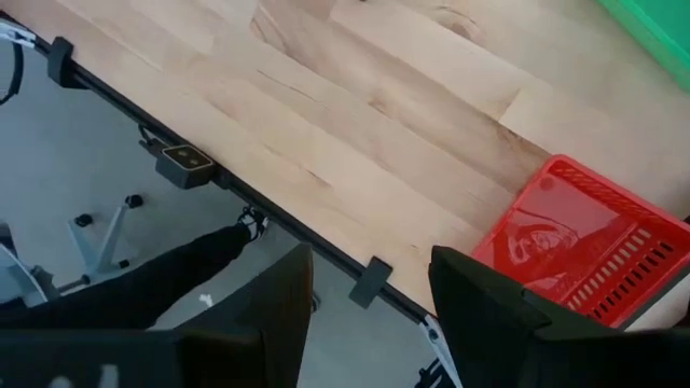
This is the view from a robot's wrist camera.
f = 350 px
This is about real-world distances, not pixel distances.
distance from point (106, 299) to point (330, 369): 100.9 centimetres
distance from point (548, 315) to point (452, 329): 3.1 centimetres
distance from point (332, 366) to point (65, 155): 165.8 centimetres
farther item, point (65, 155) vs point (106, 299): Point (65, 155)
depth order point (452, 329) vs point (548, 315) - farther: Point (452, 329)
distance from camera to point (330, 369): 145.2 centimetres
